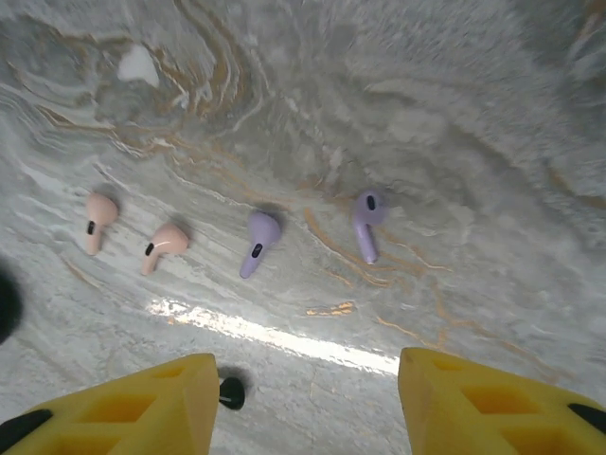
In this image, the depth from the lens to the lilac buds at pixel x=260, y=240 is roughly 6.8 in.
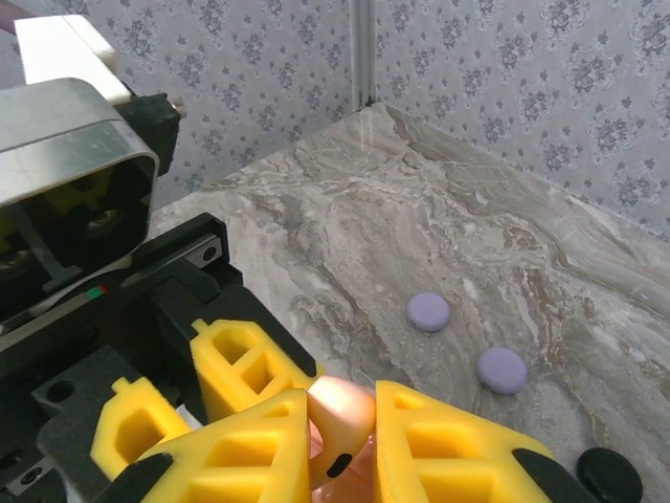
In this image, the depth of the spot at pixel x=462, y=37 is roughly 26.0 in.
